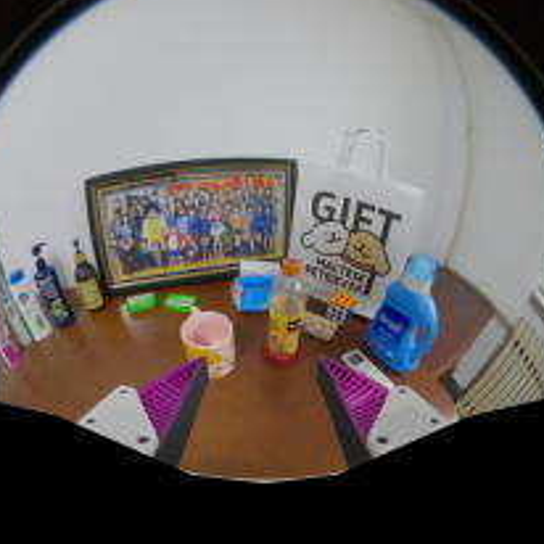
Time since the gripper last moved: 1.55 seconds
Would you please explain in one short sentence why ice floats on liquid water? Ice floats because it is less dense than liquid water.
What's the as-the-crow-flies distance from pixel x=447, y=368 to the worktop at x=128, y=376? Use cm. 86.7
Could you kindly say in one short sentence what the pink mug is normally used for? A mug is normally used for drinking beverages such as tea or coffee.
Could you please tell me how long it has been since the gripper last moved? 1.55 seconds.
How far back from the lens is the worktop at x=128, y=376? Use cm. 36.1
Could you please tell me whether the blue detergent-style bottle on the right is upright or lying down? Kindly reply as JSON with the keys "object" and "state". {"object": "blue detergent-style bottle", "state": "upright"}
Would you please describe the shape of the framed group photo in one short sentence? The framed group photo is rectangular.
